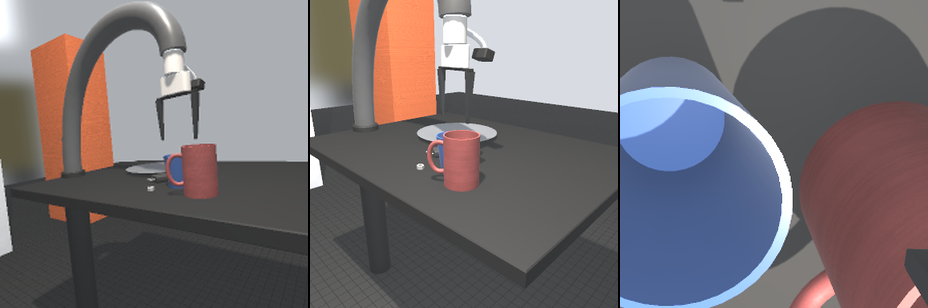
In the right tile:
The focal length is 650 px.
> Between the spot at pixel 752,278 and the spot at pixel 640,12, what's closest to the camera?
spot at pixel 752,278
> Of the spot at pixel 910,21 and the spot at pixel 626,235, which is a longer way from the camera?
spot at pixel 910,21
> How far back from the lens is the cup near 667,193 (inches)? Digits only.
9.8
